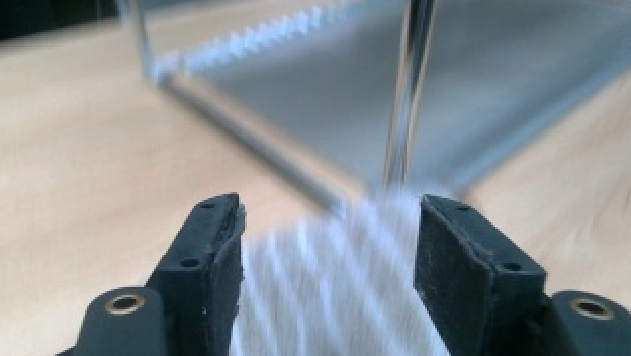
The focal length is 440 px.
The camera sees the spot at x=71, y=176 at a depth of 26.6 centimetres.
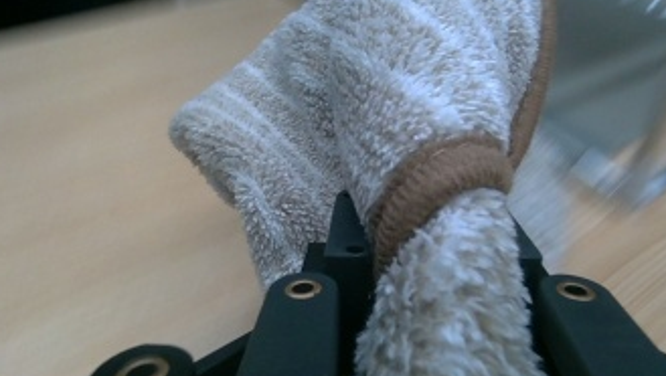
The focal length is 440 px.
The camera sees the spot at x=458, y=116 at a depth of 8.0 centimetres.
